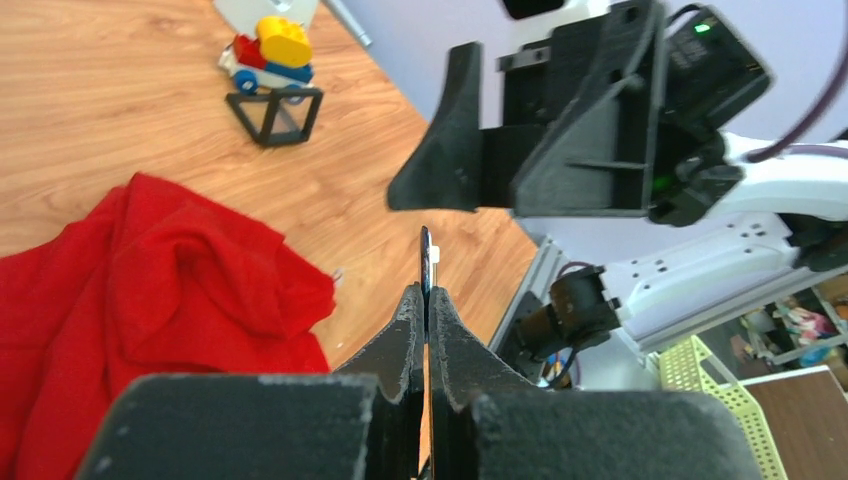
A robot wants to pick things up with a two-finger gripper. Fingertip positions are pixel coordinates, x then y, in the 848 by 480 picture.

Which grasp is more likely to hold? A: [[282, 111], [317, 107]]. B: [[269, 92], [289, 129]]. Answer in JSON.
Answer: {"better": "B", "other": "finger_hits_object"}

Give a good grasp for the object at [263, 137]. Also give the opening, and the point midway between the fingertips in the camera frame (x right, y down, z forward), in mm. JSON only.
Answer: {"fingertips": [[254, 108], [320, 115]], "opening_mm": 89, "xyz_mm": [-163, -151, 493]}

